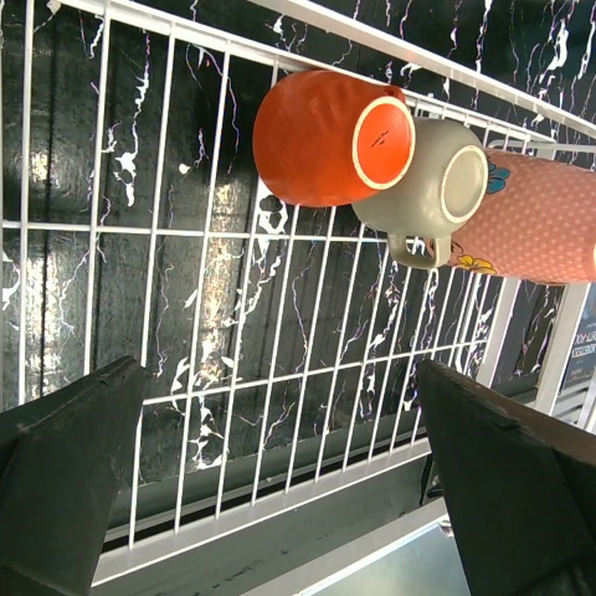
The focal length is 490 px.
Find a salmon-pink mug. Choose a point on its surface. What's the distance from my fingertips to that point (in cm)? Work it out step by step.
Where the fingertips would meet: pixel (278, 365), depth ≈ 14.9 cm
Salmon-pink mug: pixel (554, 222), depth ≈ 26.0 cm
Ahead = object depth - fingertip depth = 26.0 - 14.9 = 11.1 cm
Right of the fingertips ≈ 14.8 cm
Down from the fingertips ≈ -6.3 cm
Distance = √(ahead² + right² + down²) = √(11.1² + 14.8² + (-6.3)²) = 19.5 cm
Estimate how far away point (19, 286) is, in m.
0.23
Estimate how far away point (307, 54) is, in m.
0.29
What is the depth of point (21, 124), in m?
0.21
